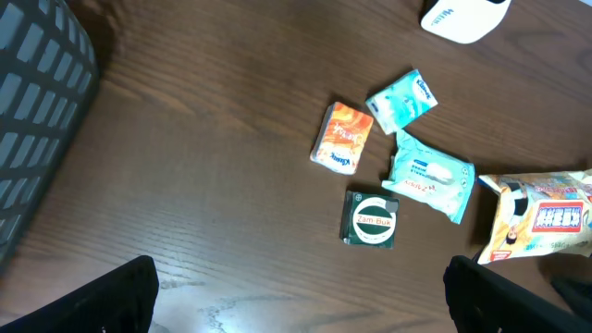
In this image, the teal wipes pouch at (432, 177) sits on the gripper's right.
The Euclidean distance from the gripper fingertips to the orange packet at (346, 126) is 27cm.
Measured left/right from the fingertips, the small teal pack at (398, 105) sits 12cm to the right.
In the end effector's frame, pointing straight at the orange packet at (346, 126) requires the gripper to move down.
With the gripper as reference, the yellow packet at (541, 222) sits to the right.
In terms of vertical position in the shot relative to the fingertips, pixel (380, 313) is further down.
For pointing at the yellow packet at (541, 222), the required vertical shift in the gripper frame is down.
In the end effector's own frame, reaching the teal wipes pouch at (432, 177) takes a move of 17cm to the right, 10cm down and 26cm forward.
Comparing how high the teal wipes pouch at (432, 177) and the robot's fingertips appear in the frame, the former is higher.
